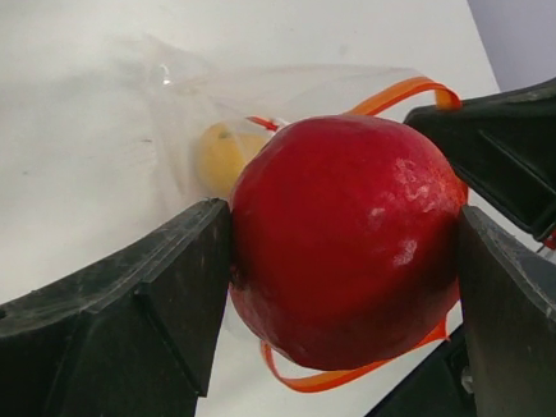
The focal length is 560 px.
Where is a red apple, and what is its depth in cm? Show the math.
Pixel: (348, 236)
Edge pixels: (348, 115), (348, 369)
Size in the image = 369 - 115 = 254 px
Actual size ≈ 6.6 cm
Depth = focal length × actual size / size in the image = 560 × 6.6 / 254 = 14.6 cm
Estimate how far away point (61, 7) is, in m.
0.411
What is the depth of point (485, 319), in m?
0.110
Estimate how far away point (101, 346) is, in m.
0.076
